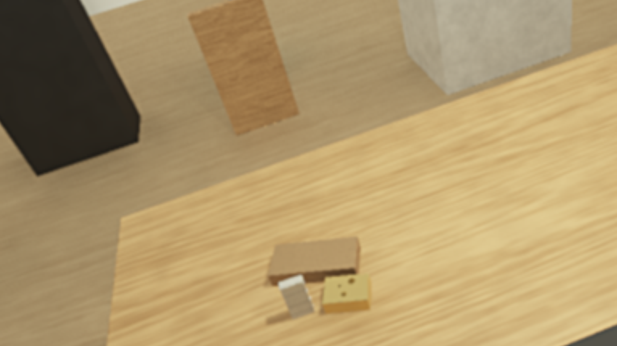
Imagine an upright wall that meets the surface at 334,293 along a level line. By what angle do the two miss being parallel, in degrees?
88

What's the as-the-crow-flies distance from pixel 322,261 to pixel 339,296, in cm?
7.4

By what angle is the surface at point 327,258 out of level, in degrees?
0

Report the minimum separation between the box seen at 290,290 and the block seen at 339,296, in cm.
1.6

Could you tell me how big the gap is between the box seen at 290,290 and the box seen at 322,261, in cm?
4.2

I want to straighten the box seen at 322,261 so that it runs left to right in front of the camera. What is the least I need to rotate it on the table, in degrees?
8

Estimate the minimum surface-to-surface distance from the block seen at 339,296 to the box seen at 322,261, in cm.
1.0

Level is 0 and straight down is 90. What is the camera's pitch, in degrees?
36

